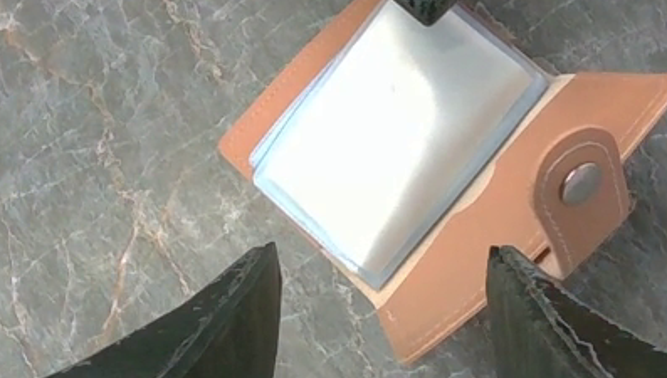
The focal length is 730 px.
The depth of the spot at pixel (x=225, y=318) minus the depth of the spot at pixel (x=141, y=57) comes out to -0.195 m.
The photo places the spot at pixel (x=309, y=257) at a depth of 0.265 m.
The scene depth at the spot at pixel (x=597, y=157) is 0.176 m.
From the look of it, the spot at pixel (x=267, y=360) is 0.131 m from the camera.
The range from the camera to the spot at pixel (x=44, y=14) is 0.313 m.
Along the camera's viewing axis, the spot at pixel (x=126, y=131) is 0.292 m out.
